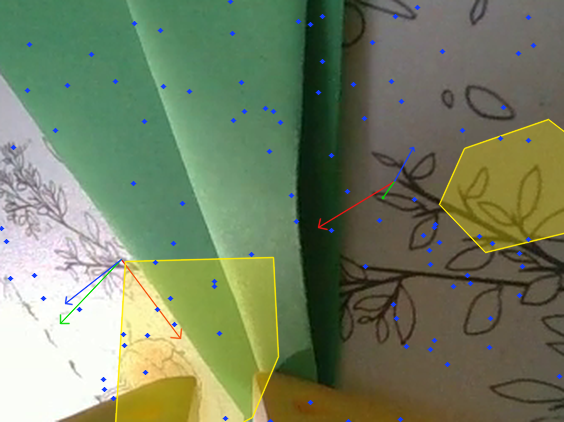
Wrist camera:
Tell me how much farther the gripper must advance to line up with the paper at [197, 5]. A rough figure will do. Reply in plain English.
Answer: The paper at [197, 5]: 11 mm.
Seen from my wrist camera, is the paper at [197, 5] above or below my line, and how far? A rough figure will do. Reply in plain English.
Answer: Around 54 mm up, I think.
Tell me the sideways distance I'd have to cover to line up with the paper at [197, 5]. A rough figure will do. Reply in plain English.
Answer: 4 mm to the left to line up with the paper at [197, 5].
